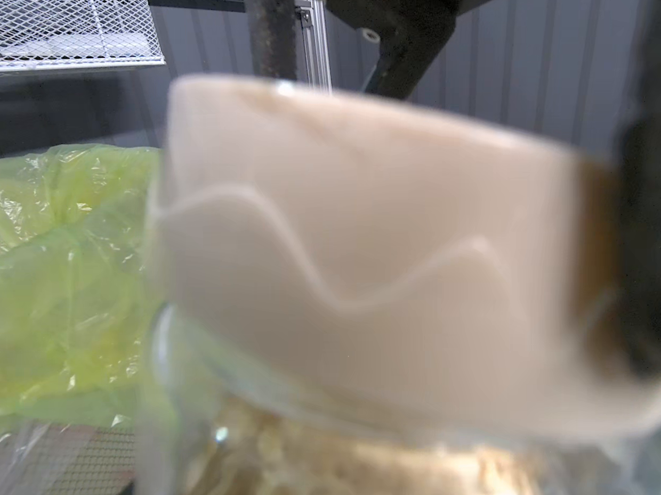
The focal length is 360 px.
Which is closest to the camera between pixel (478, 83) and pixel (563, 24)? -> Pixel (563, 24).
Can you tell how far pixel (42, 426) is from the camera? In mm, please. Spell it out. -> One hundred sixty-three millimetres.
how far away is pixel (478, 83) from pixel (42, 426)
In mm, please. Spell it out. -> Six hundred forty-five millimetres.
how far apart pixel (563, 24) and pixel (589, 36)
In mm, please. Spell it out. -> Forty millimetres.
